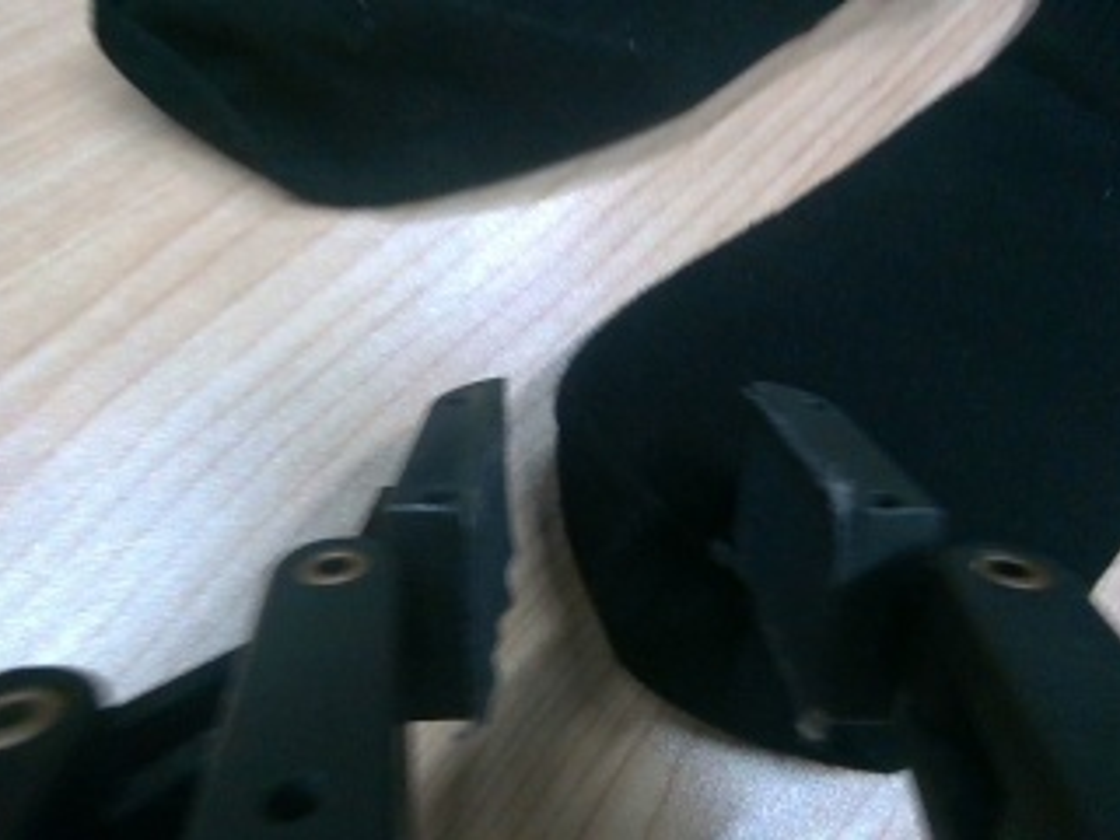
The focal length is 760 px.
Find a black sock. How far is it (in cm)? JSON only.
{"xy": [1023, 288], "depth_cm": 14.1}
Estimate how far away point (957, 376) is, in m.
0.132
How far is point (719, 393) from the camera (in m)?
0.121
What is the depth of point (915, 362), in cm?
13.2
